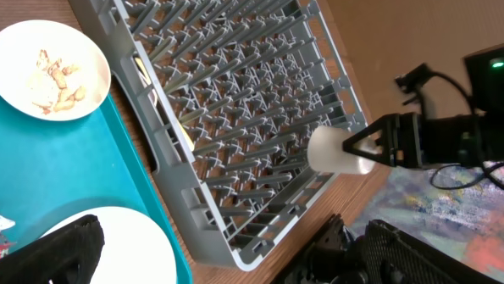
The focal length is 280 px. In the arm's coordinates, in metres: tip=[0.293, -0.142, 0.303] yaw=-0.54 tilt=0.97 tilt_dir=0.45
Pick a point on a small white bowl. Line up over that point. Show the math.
Small white bowl: pixel (30, 36)
Where the gripper would land: (70, 220)
Gap right in the picture: about -0.079 m
Gap up in the picture: about 0.206 m
Picture right, in the arm's axes = (cos(yaw), sin(yaw)) = (cos(-0.54), sin(-0.54)) = (0.858, -0.514)
Picture up, in the arm's axes = (-sin(yaw), cos(yaw)) = (0.514, 0.858)
Move = gap right * picture right + gap up * picture up = -0.079 * (0.858, -0.514) + 0.206 * (0.514, 0.858) = (0.038, 0.217) m
Goal = tip + move = (0.293, -0.142) + (0.038, 0.217) = (0.331, 0.075) m
Distance to move = sqrt(0.038^2 + 0.217^2) = 0.220 m
Lined up already (within 0.02 m)? 0.220 >= 0.02, so no
